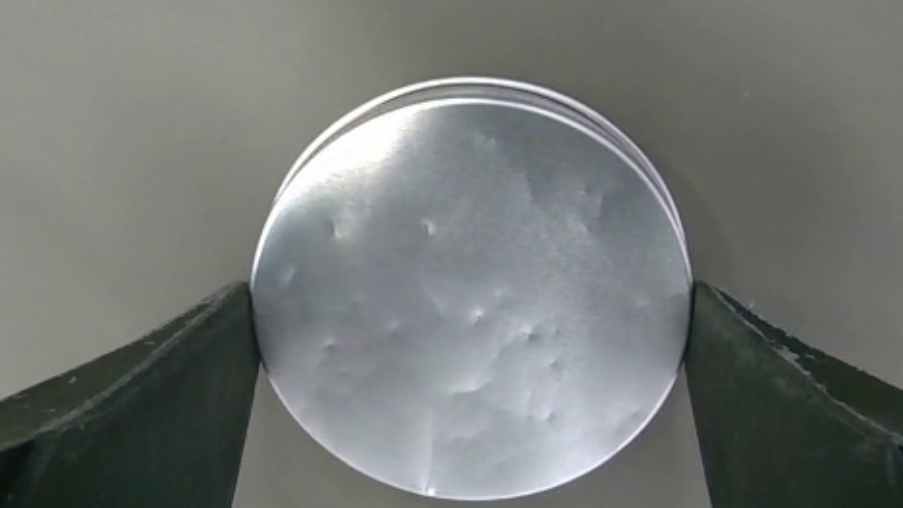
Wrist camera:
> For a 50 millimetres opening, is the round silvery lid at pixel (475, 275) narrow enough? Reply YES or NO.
NO.
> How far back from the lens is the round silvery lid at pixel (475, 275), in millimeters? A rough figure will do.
132 millimetres.
